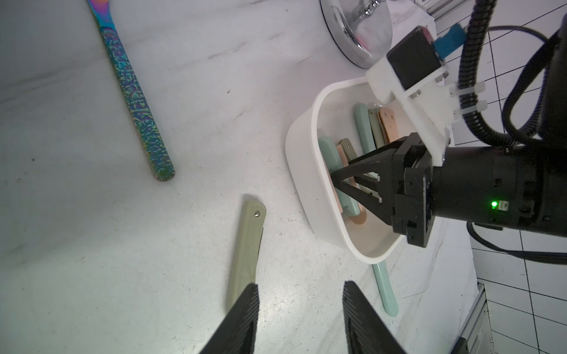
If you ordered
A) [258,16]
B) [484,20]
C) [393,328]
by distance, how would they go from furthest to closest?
[393,328] → [258,16] → [484,20]

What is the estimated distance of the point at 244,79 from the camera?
196mm

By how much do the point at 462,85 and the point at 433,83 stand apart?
0.02 metres

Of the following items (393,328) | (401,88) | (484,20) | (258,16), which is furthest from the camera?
(393,328)

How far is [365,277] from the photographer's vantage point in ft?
0.90

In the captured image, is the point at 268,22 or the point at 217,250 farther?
the point at 268,22

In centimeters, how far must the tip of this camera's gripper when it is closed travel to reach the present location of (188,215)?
10.7

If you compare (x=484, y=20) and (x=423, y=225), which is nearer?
(x=484, y=20)

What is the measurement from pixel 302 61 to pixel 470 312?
0.66 meters

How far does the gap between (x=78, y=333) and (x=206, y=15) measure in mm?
239

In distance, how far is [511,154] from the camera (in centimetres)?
13.9

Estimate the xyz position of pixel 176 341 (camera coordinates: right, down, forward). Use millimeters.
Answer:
(-86, 113, 146)

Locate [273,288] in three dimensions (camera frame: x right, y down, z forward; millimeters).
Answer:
(-20, 101, 194)

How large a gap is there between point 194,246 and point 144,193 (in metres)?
0.05

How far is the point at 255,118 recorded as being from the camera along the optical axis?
0.20m

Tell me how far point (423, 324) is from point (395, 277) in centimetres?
12.0

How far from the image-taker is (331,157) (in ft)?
0.78

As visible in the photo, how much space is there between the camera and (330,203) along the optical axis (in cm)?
16.0

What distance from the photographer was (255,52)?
206 mm

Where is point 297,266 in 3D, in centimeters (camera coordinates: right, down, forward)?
(0.5, 8.9, 21.3)

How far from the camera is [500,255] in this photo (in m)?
0.52

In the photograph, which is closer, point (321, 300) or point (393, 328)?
point (321, 300)

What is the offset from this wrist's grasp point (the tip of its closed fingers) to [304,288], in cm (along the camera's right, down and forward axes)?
(1.2, 6.1, 11.9)

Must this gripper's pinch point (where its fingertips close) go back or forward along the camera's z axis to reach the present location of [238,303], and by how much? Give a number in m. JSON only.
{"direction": "back", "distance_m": 0.017}

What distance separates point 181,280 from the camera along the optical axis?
0.15m

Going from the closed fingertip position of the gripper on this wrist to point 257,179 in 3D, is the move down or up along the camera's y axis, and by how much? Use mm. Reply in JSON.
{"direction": "up", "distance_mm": 49}

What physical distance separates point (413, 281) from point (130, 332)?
1.273 ft
